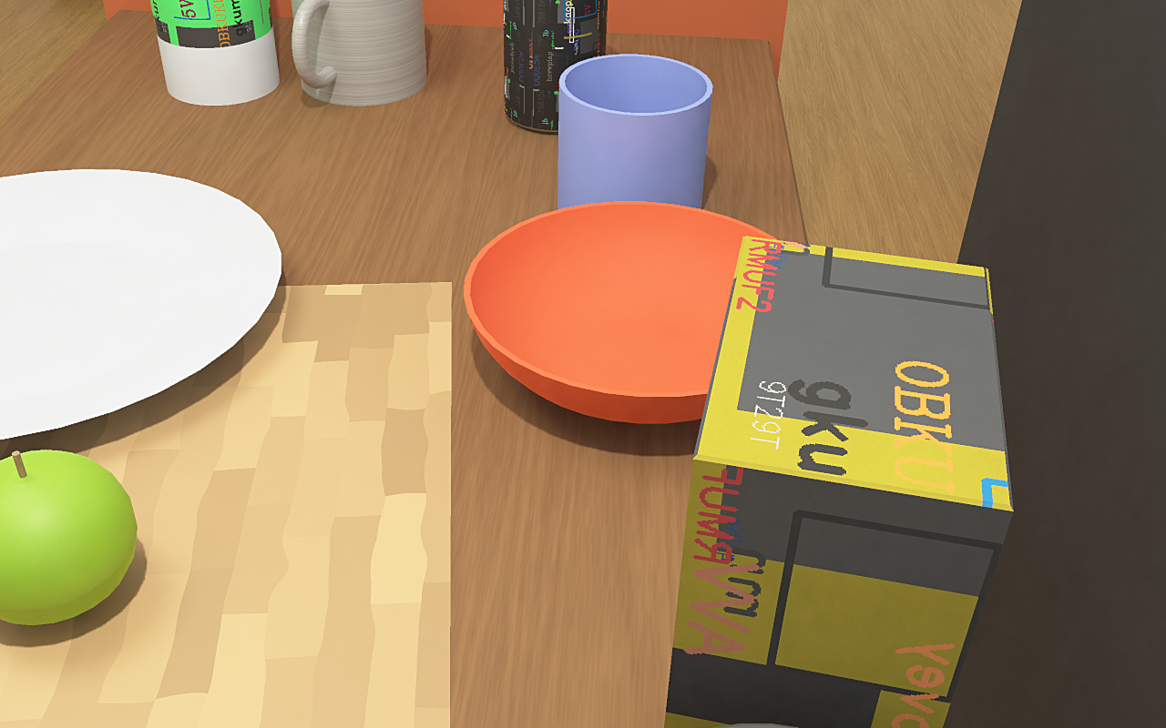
[request] The spot at column 437, row 409 nearer to the lens than the box near column 841, row 493?
[reply] nope
[request] Of the bowl near column 609, row 306 and the spot at column 739, row 601, which lies nearer to the camera?
[reply] spot at column 739, row 601
[request] From the spot at column 635, row 46, how far is the mug near column 632, row 141 in millimeters? Leave out the unit.
[reply] 304
[request] Estimate the distance that separates the box near column 841, row 493 and the spot at column 437, row 409. Use millimeters. Leave out the unit.
[reply] 326
